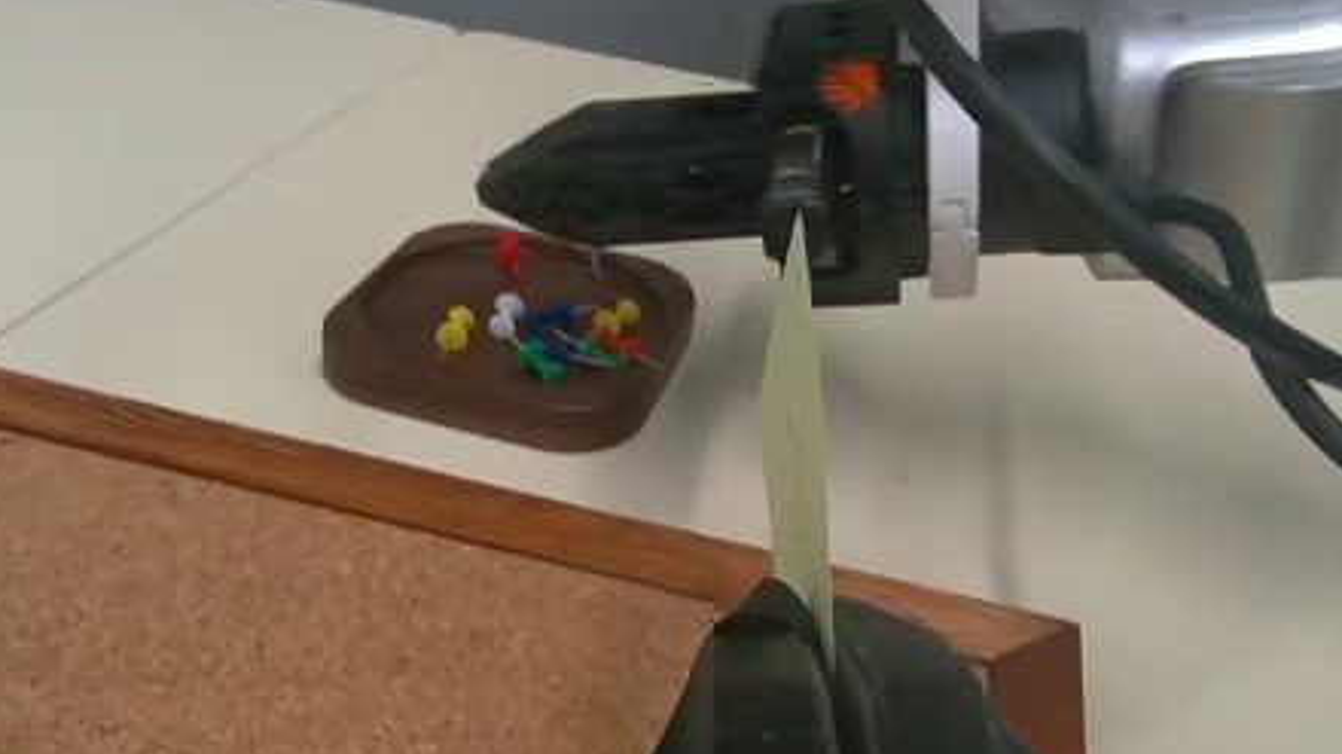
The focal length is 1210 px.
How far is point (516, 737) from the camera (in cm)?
21.0
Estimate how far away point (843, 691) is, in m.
0.079
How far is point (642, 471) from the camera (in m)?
0.293
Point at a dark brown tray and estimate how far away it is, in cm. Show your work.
Position in the image: (379, 340)
Edge pixels: (342, 299), (673, 371)
Apparent size = √((673 - 342)² + (371 - 299)²) = 339 px
Real size ≈ 9.1 cm
Distance from the camera = focal length × real size / apparent size = 1210 × 9.1 / 339 = 32.5 cm
